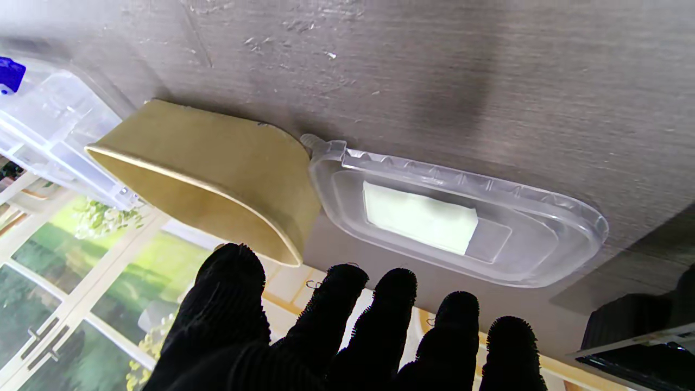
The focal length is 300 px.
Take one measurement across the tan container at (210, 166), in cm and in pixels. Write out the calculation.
Physical size ~ 14.9 cm
Edges: (116, 127), (317, 212)
Size in pixels = sqrt((317 - 116)**2 + (212 - 127)**2) = 218 px
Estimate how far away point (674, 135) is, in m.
0.09
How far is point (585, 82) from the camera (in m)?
0.09
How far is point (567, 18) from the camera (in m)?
0.08
